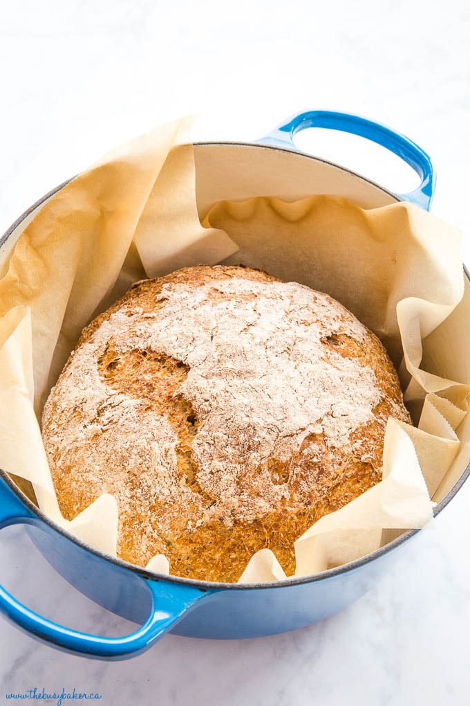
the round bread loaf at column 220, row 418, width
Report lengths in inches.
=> 8.2in
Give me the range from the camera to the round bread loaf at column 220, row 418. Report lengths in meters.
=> 0.665m
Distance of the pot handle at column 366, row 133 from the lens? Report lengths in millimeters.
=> 759mm
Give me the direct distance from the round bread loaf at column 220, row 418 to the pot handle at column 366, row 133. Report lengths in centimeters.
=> 22.6cm
